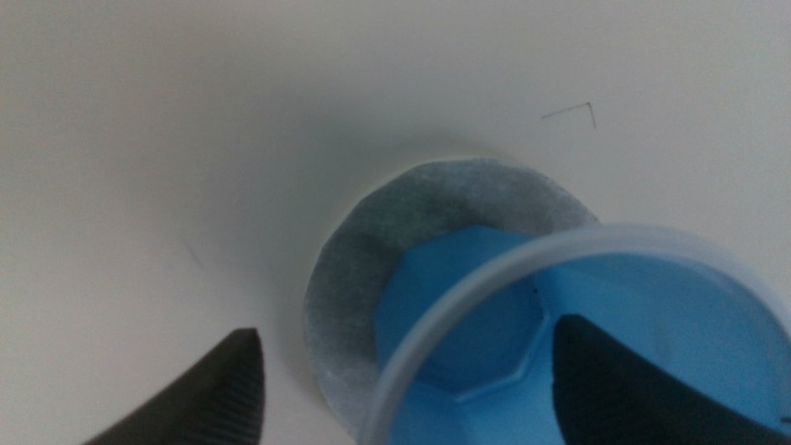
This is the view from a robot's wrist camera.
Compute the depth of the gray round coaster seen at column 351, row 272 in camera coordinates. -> 14.5 centimeters
